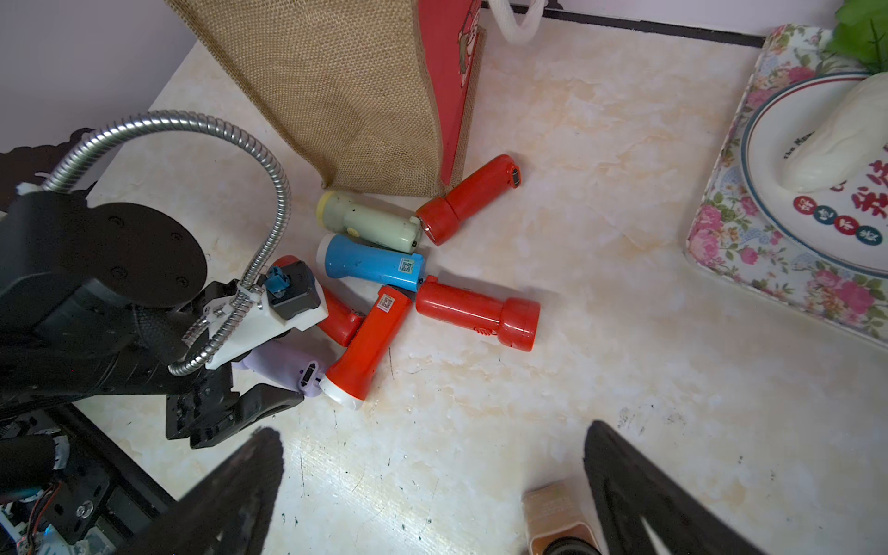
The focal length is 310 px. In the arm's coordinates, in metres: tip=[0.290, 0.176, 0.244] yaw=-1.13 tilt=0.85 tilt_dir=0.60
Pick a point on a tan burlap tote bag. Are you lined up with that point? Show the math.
Tan burlap tote bag: at (346, 97)
Spot straight below the gripper: (477, 412)
Gap right in the picture ~ -0.094 m
Gap up in the picture ~ 0.240 m
Picture right, in the arm's axes = (cos(yaw), sin(yaw)) = (cos(-1.13), sin(-1.13)) = (0.427, -0.904)
Picture up, in the arm's axes = (-sin(yaw), cos(yaw)) = (0.904, 0.427)
Move = gap right * picture right + gap up * picture up = -0.094 * (0.427, -0.904) + 0.240 * (0.904, 0.427) = (0.177, 0.187) m
Goal = tip + move = (0.290, 0.176) + (0.177, 0.187) = (0.467, 0.363) m
Distance to move = sqrt(0.177**2 + 0.187**2) = 0.257 m
Lined up (within 0.02 m)? 0.257 >= 0.02, so no
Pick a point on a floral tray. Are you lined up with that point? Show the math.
Floral tray: at (720, 230)
Spot straight below the gripper: (477, 412)
Gap right in the picture ~ 0.250 m
Gap up in the picture ~ 0.158 m
Picture right, in the arm's axes = (cos(yaw), sin(yaw)) = (cos(-1.13), sin(-1.13)) = (0.427, -0.904)
Picture up, in the arm's axes = (-sin(yaw), cos(yaw)) = (0.904, 0.427)
Move = gap right * picture right + gap up * picture up = 0.250 * (0.427, -0.904) + 0.158 * (0.904, 0.427) = (0.250, -0.159) m
Goal = tip + move = (0.290, 0.176) + (0.250, -0.159) = (0.540, 0.017) m
Distance to move = sqrt(0.250**2 + (-0.159)**2) = 0.296 m
Lined up (within 0.02 m)? 0.296 >= 0.02, so no
